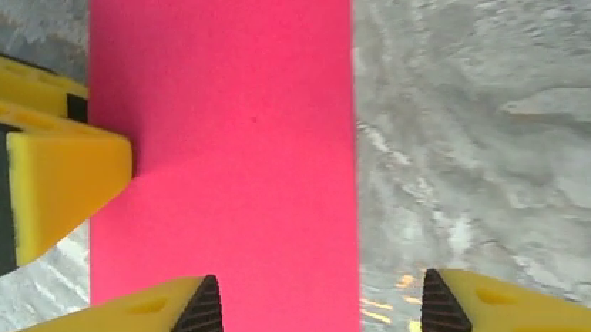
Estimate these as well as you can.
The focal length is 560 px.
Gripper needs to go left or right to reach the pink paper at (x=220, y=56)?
left
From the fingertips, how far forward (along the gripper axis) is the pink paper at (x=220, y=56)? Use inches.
3.4
